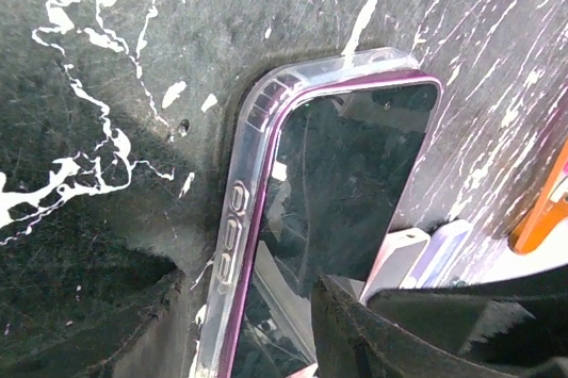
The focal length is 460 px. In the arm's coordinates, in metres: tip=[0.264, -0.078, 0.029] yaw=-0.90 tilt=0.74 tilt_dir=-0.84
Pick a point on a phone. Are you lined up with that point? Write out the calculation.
Phone: at (334, 115)
Spot straight below the gripper: (247, 276)
Offset right in the image ≈ 0.031 m
Offset up in the image ≈ 0.050 m
Image right, in the arm's axes = (cos(yaw), sin(yaw)) = (cos(-0.90), sin(-0.90)) = (0.622, -0.783)
Image up, in the arm's axes = (-sin(yaw), cos(yaw)) = (0.783, 0.622)
Move = offset right * image right + offset up * image up = 0.031 * (0.622, -0.783) + 0.050 * (0.783, 0.622) = (0.058, 0.007) m
New position = tip + move = (0.264, -0.078) + (0.058, 0.007) = (0.322, -0.071) m
Distance to move = sqrt(0.058^2 + 0.007^2) = 0.058 m
Lined up (within 0.02 m)? 0.058 >= 0.02, so no
